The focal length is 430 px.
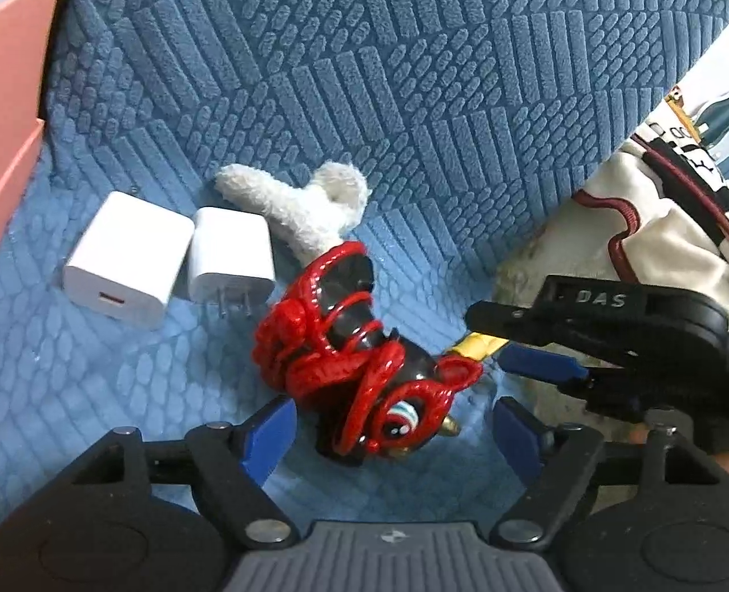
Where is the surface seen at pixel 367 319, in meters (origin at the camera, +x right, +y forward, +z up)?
(0.001, 0.176, -0.009)

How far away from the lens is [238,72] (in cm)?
19.5

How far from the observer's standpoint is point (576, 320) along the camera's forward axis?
16.4 centimetres

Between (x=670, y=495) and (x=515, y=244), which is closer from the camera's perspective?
(x=670, y=495)

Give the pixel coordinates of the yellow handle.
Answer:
(476,346)

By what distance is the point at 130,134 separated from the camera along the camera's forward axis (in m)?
0.20

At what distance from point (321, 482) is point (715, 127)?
2824mm

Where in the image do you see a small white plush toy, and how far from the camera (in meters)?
(305, 203), 0.230 meters

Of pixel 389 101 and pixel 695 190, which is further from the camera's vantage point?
pixel 695 190

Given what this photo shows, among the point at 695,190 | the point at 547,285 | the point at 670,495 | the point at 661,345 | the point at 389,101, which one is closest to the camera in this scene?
the point at 670,495

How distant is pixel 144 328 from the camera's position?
0.18 meters

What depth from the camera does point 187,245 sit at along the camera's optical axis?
200mm

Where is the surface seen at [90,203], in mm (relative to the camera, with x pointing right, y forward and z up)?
(-152, 198, 52)

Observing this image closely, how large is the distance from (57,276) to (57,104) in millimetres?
93

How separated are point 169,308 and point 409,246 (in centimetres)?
17.5

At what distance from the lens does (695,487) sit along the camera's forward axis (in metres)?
0.06

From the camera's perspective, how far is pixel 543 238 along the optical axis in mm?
328

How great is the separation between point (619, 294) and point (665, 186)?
0.20 meters

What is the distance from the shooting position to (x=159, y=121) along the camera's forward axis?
0.657 ft
